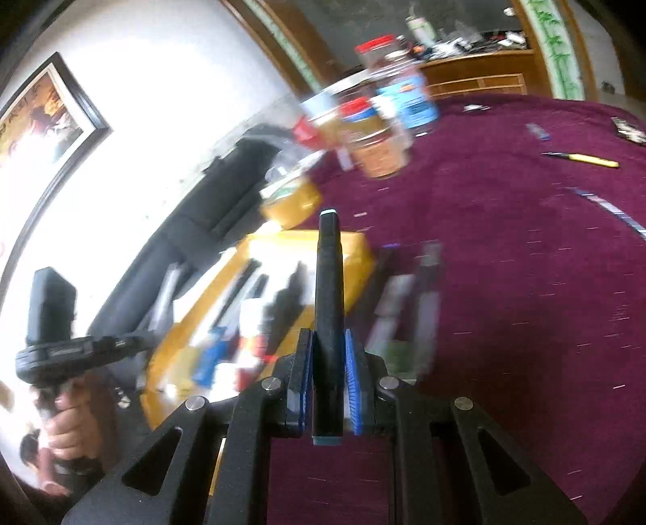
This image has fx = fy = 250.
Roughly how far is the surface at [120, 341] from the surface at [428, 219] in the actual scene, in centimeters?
They're about 35 cm apart.
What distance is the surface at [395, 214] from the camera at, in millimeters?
Somewhere near 308 mm.
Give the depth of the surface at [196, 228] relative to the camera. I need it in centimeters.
Depth: 113 cm.
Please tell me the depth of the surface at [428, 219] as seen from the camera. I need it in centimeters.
27 cm.
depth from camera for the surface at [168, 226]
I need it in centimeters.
About 110 cm.
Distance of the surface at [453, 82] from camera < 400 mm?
No.
